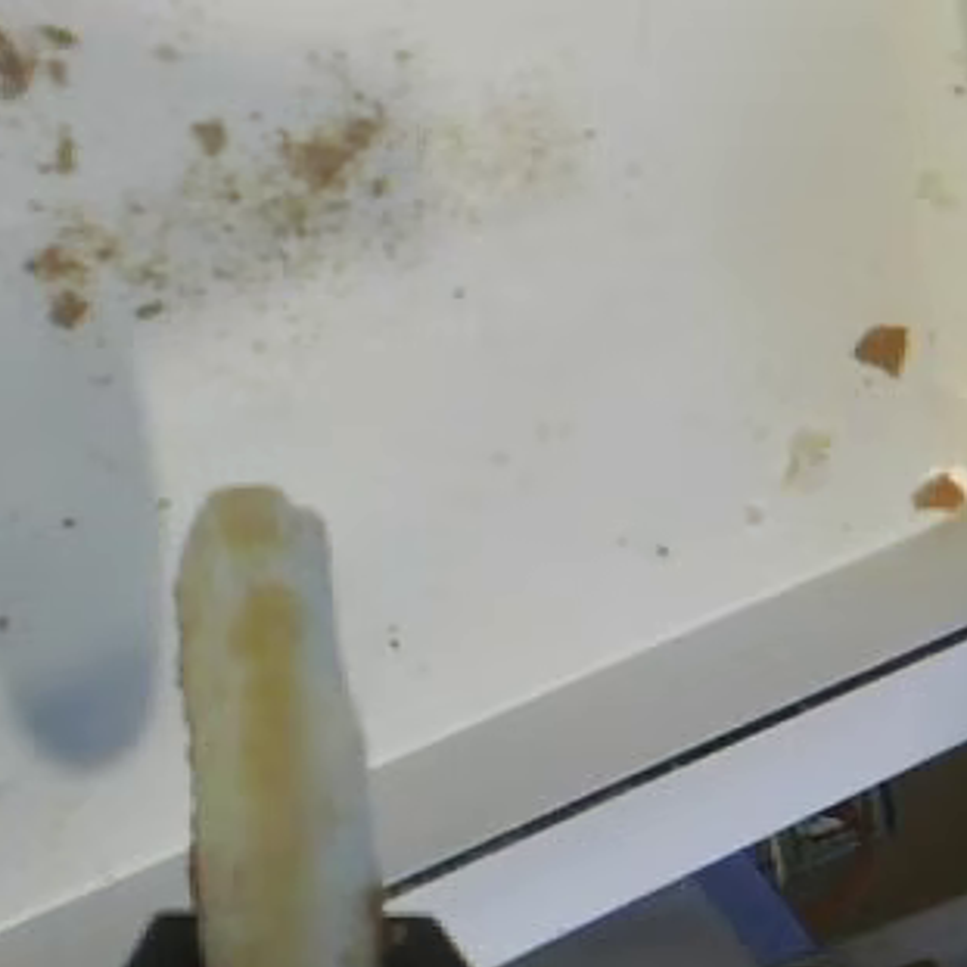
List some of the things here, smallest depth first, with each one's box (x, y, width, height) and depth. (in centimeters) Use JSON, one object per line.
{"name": "brown crumb", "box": [25, 243, 59, 40], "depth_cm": 22.0}
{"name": "brown crumb", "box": [280, 109, 106, 84], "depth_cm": 22.9}
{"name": "brown crumb", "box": [852, 323, 59, 56], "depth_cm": 27.0}
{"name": "brown crumb", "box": [911, 473, 56, 40], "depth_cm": 28.3}

